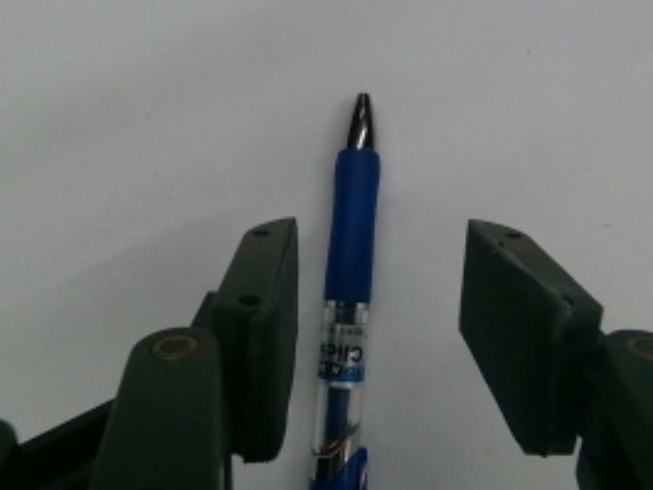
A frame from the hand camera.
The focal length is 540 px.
The distance between the lens and the pen at (348, 296) is 13.1 cm.
The distance between the lens and point (437, 341) is 14.0 cm.
The distance between the lens and point (139, 240) is 14.0 cm.
The distance between the lens and point (60, 336) is 13.7 cm.
The distance between the lens and point (89, 363) is 13.7 cm.
